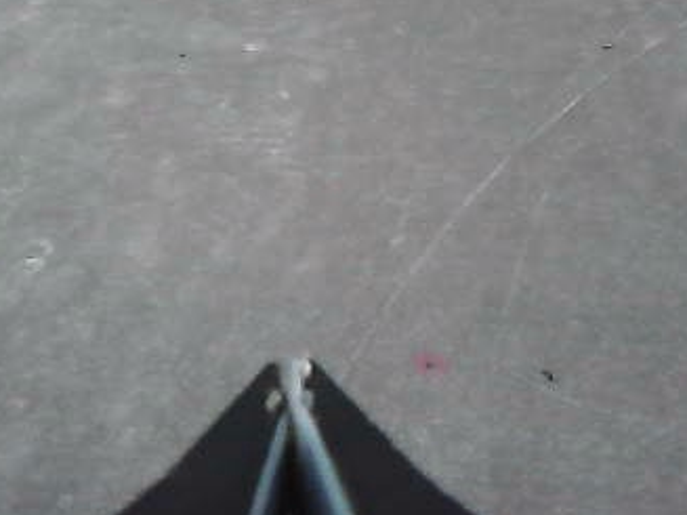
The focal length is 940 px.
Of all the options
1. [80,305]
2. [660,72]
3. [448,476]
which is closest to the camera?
[448,476]

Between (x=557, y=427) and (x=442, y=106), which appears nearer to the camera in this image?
(x=557, y=427)

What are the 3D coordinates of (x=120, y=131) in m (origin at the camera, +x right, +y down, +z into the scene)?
(-0.104, -0.059, 0.436)

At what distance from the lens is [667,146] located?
40.7 centimetres

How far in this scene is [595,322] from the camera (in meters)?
0.32

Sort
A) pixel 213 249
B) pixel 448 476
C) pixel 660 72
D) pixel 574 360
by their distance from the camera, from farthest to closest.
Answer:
pixel 660 72, pixel 213 249, pixel 574 360, pixel 448 476

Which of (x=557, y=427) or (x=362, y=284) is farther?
(x=362, y=284)

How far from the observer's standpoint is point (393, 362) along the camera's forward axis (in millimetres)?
307

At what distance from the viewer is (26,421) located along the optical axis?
29.1 cm

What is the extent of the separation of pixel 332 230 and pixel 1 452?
14.6 cm

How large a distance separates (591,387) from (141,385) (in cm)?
13.9

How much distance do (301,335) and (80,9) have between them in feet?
1.09

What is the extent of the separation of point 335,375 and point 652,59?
26.7 cm

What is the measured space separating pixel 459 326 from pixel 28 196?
0.19 metres

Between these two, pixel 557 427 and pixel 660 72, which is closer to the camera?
pixel 557 427

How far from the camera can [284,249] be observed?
0.36 meters

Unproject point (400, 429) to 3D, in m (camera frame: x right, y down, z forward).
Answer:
(0.017, 0.051, 0.284)

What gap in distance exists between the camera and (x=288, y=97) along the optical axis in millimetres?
458

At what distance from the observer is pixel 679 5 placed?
20.71 inches

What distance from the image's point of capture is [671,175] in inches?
15.29

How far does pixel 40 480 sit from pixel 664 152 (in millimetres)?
278

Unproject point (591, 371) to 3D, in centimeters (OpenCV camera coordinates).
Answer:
(7.7, 3.5, 30.1)

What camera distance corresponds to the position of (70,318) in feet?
1.08
